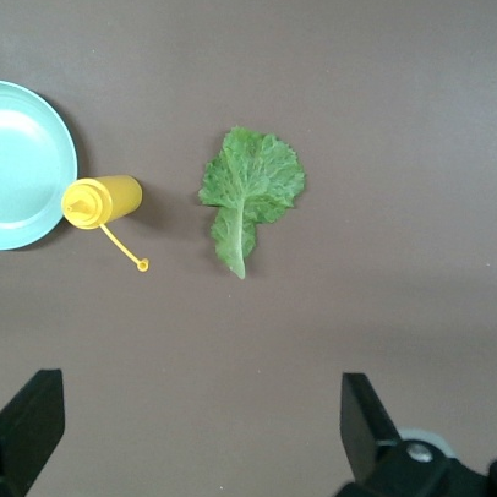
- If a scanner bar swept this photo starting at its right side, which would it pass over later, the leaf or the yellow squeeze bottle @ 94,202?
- the yellow squeeze bottle
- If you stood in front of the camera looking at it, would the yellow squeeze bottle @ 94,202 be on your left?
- no
